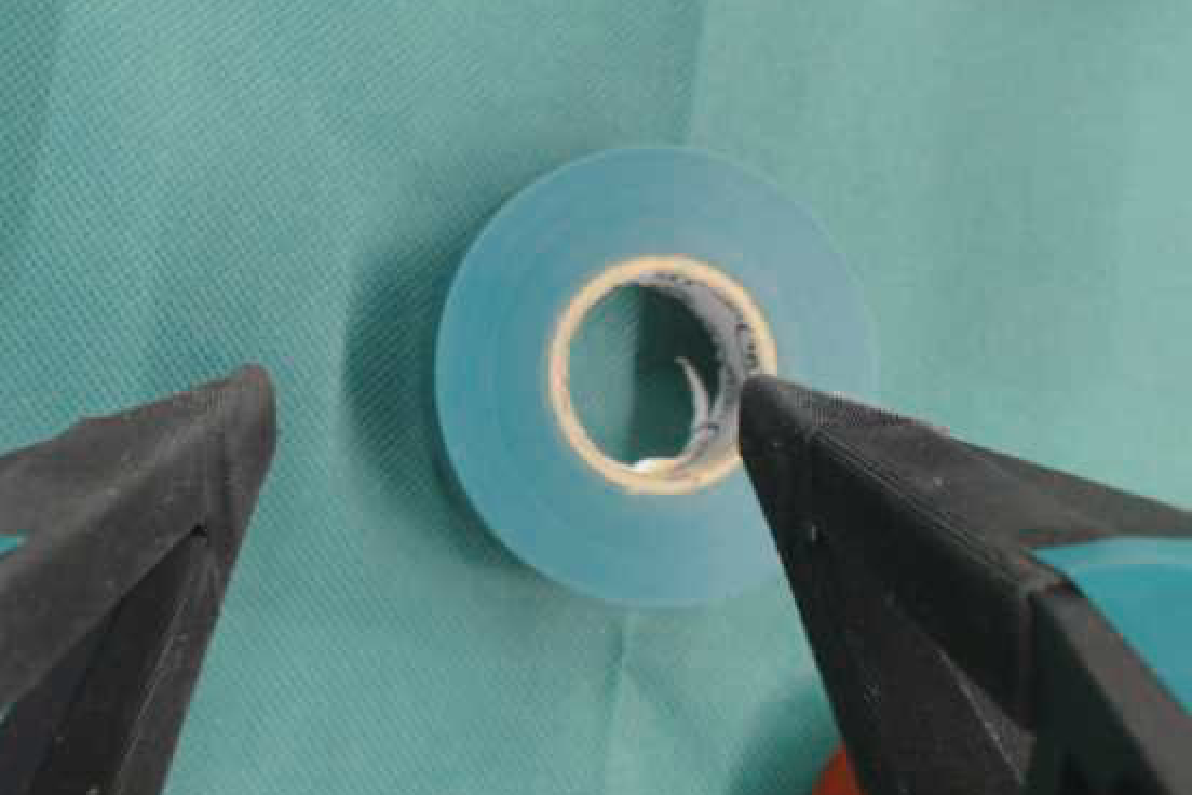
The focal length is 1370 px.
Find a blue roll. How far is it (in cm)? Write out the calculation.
Pixel: (666, 530)
Endpoints: (540, 571), (747, 175)
Size in the image = sqrt((747 - 540)^2 + (571 - 175)^2) = 447 px
Real size ≈ 7.0 cm
Depth = focal length * real size / size in the image = 1370 * 7.0 / 447 = 21.5 cm
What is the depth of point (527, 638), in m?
0.223
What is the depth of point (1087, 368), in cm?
24.6
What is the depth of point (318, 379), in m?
0.219
